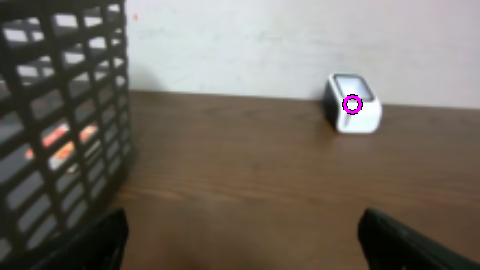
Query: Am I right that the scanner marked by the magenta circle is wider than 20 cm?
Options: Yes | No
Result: No
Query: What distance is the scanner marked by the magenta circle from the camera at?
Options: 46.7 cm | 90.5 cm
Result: 46.7 cm
